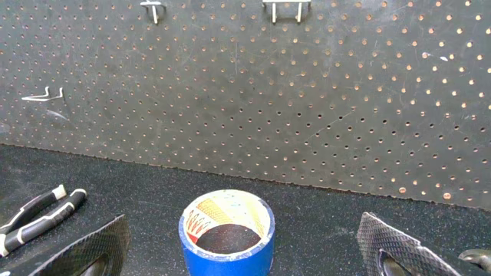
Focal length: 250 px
Would you be wrong to say the pegboard near (336, 102) is in neither the centre nor the left of the picture? no
Which of the blue tape or the tape roll survives longer if the picture is cropped downward from its top? the blue tape
